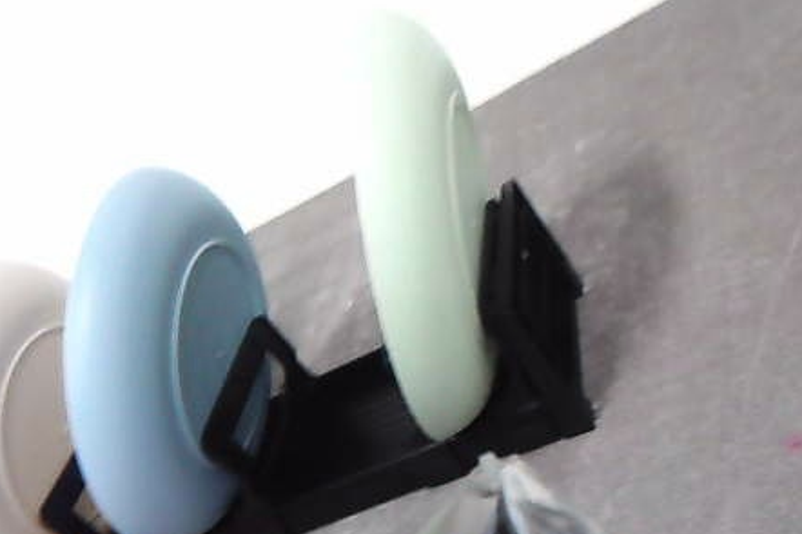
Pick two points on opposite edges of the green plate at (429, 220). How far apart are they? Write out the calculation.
Physical size ≈ 17.8 cm
Edges: (407, 16), (445, 439)
Size in pixels = √((445 - 407)² + (439 - 16)²) = 425 px
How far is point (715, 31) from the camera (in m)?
0.612
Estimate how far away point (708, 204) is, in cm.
45.7
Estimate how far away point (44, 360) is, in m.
0.445
